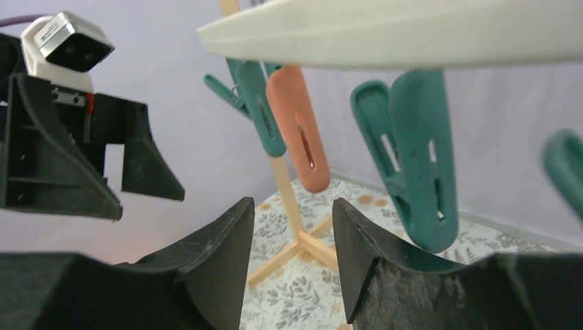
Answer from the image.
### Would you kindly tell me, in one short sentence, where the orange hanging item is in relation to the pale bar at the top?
The orange item is hanging below the pale bar.

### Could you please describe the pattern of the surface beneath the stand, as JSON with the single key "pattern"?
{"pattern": "speckled"}

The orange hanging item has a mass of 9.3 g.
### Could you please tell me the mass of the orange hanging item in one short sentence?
The orange hanging item has a mass of 9.3 g.

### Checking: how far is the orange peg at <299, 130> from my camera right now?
around 0.152 m

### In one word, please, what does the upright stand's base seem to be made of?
Wood

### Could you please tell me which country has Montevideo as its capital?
Uruguay

